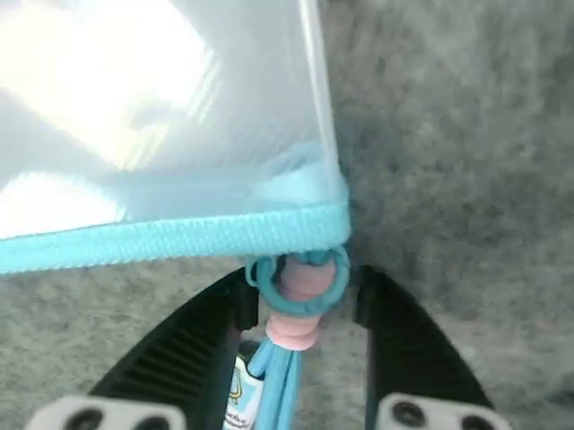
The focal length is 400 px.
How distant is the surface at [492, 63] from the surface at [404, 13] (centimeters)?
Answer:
approx. 2 cm
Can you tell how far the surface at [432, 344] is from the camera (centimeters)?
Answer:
approx. 9 cm
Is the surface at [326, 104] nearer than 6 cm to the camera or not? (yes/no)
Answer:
no
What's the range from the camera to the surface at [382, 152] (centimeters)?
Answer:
approx. 10 cm
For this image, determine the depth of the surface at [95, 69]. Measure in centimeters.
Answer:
approx. 10 cm
